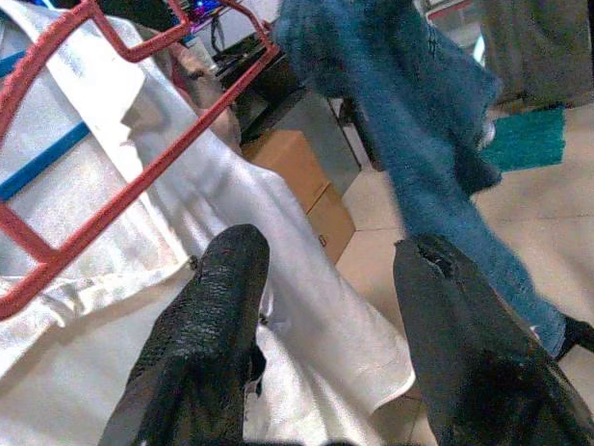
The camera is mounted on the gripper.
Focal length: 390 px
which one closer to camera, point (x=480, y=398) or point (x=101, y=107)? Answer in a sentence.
That's point (x=480, y=398).
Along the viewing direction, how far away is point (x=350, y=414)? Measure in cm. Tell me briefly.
Around 42.5 centimeters.
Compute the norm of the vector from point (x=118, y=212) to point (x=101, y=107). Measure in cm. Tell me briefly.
About 9.6 centimeters.
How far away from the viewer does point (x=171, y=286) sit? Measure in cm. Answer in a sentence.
That's 28.7 centimeters.
